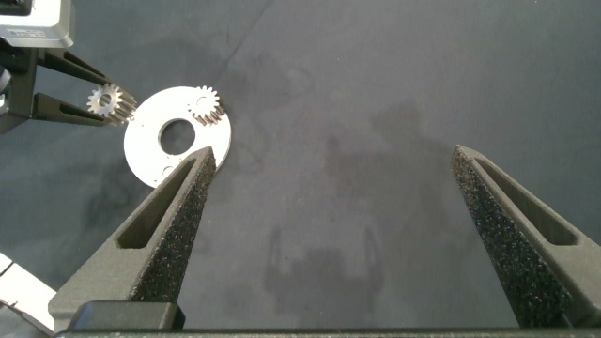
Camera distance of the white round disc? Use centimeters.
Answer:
38.5
